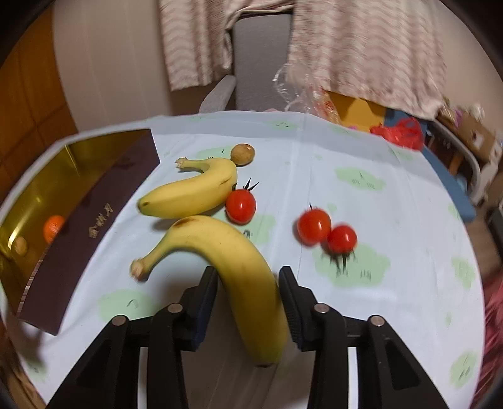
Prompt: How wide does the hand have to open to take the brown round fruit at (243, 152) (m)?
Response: Maybe 0.029 meters.

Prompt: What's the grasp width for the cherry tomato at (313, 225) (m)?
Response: Looks like 0.029 meters.

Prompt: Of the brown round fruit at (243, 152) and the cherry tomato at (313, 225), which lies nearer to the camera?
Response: It's the cherry tomato.

